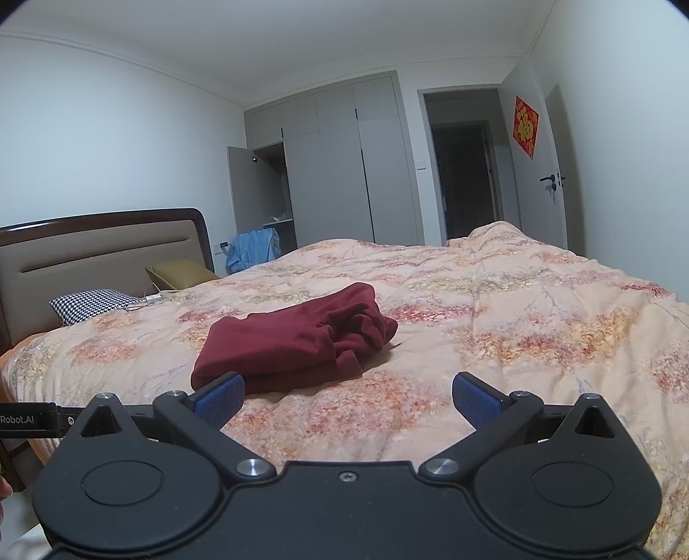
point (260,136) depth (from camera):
3.16 m
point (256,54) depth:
2.28 m
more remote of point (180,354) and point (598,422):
point (180,354)
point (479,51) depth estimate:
2.28 m
